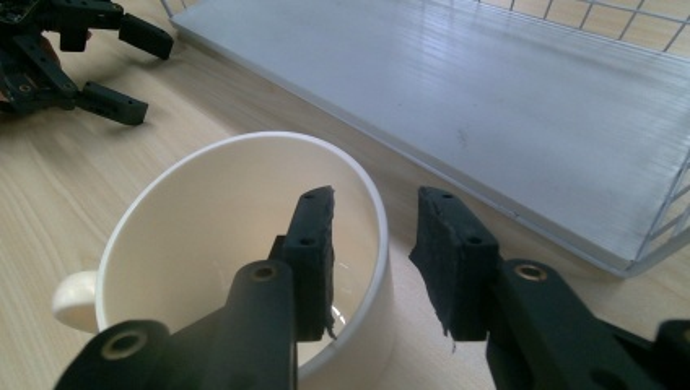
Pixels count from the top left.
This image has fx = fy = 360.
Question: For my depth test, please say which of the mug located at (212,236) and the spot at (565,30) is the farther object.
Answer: The spot at (565,30).

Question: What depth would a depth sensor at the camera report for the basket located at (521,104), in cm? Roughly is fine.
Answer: 21 centimeters.

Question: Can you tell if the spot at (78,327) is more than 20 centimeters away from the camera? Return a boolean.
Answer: False

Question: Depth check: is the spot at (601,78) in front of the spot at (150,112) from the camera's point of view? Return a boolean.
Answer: True

